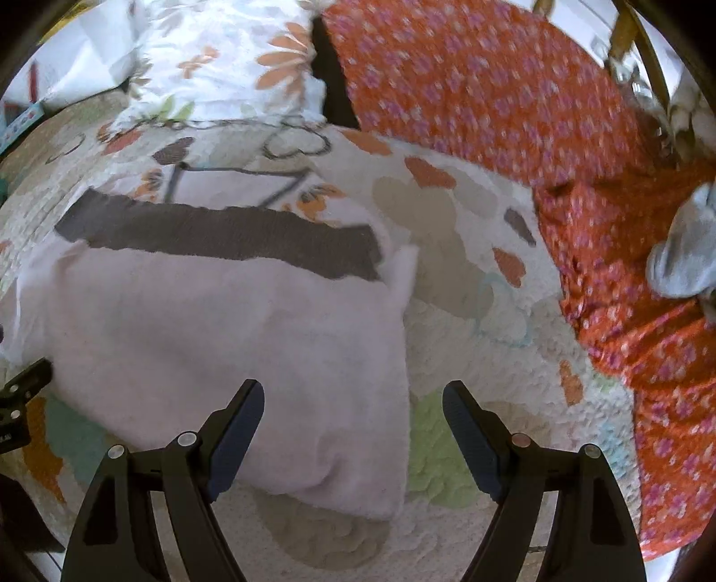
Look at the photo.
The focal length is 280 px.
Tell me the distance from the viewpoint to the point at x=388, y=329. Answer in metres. 0.182 m, roughly.
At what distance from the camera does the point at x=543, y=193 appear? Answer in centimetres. Maybe 44.0 cm.
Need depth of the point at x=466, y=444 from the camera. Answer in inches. The camera is 3.2 in from the point at x=466, y=444.
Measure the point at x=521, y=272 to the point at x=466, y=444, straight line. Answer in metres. Approximately 0.314 m.
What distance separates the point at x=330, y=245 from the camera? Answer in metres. Close to 0.230 m.
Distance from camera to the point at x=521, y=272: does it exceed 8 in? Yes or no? Yes.
